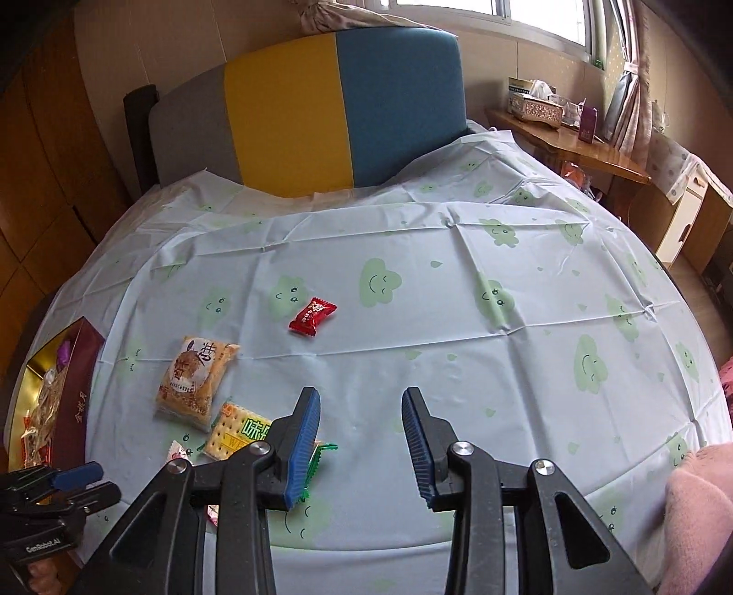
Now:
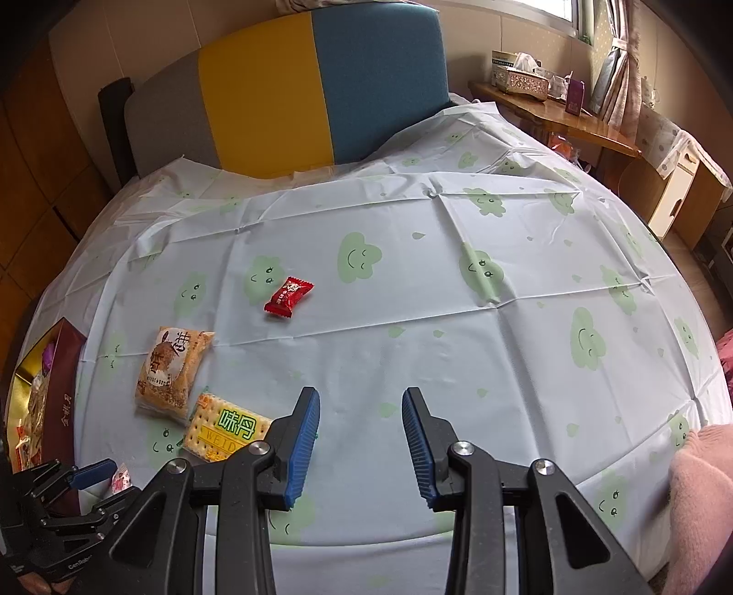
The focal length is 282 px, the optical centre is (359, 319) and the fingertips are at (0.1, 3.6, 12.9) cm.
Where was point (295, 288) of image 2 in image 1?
[319, 309]
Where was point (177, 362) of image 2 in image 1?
[202, 371]
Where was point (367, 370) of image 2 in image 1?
[384, 388]
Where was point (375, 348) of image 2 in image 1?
[393, 368]
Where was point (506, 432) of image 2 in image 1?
[510, 448]
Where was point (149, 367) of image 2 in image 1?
[172, 373]
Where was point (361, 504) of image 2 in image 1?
[372, 512]
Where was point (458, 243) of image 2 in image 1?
[473, 272]
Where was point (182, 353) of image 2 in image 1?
[208, 363]
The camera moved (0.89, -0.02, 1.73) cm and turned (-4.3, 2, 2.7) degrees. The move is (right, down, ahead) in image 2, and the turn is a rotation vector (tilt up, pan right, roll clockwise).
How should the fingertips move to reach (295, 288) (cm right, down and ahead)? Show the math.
Match in image 1: (319, 309)
Lens distortion: too large to triangulate
Depth by eye ≈ 25.2 cm
Right of the camera ≈ -5.9 cm
Down from the camera ≈ -2.8 cm
Offset = (right, down, depth) - fingertips = (-5.9, -2.8, 25.2) - (0.1, 3.6, 12.9) = (-6.0, -6.4, 12.3) cm
Would the fingertips close on that exact spot? no
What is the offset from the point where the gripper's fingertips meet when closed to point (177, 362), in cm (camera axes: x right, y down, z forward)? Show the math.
Match in image 1: (202, 371)
Lens distortion: too large to triangulate
Depth by eye ≈ 20.5 cm
Right of the camera ≈ -15.8 cm
Down from the camera ≈ 3.7 cm
Offset = (right, down, depth) - fingertips = (-15.8, 3.7, 20.5) - (0.1, 3.6, 12.9) = (-15.9, 0.1, 7.6) cm
Would the fingertips close on that exact spot? no
